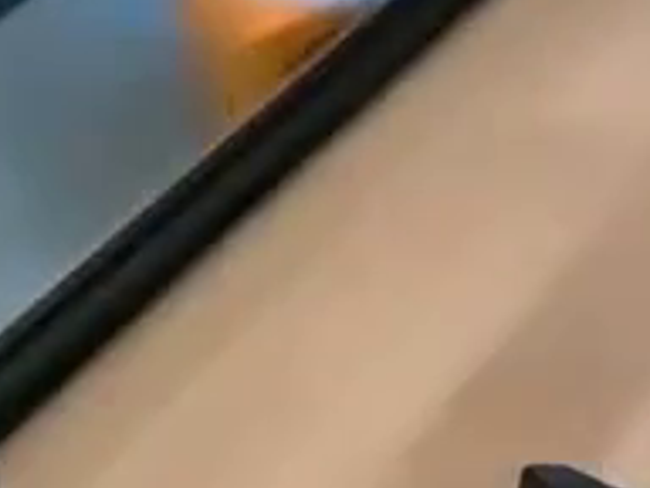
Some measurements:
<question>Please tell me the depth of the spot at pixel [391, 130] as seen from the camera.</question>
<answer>roughly 43.6cm</answer>
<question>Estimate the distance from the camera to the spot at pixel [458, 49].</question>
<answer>roughly 46.9cm</answer>
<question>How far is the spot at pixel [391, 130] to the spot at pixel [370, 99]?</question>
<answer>roughly 1.9cm</answer>
